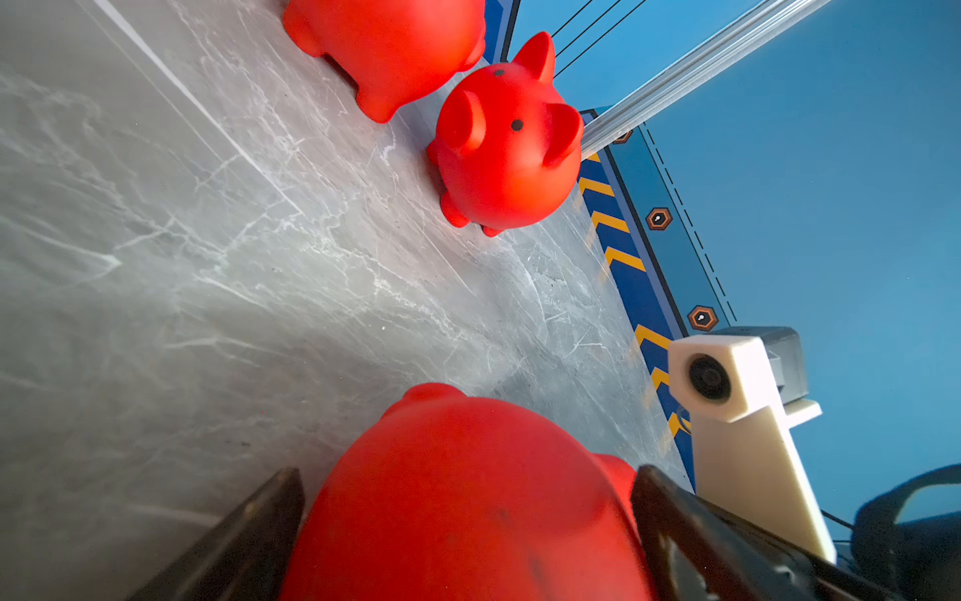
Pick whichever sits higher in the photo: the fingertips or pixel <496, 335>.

pixel <496, 335>

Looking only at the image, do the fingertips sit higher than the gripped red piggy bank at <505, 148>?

no

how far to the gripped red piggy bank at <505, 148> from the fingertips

approx. 6.9in

